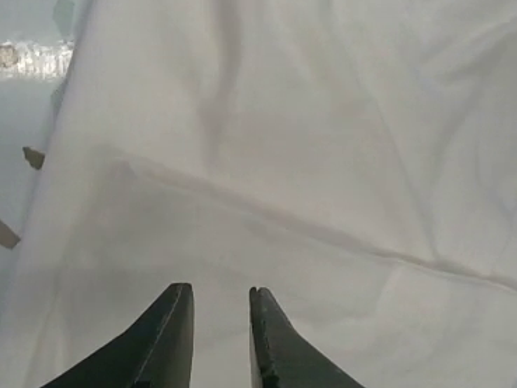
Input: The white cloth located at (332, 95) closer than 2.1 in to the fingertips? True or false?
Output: false
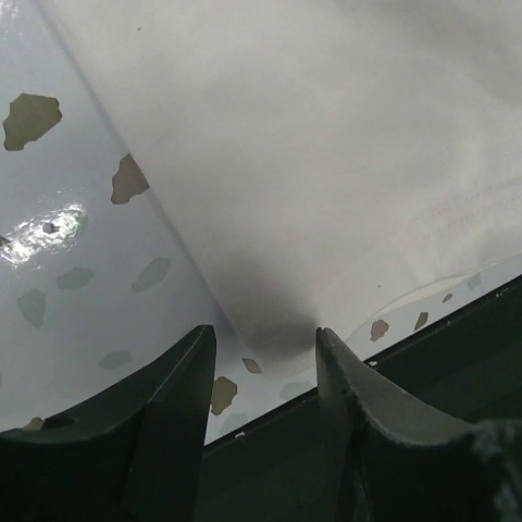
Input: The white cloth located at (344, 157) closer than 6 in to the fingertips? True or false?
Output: true
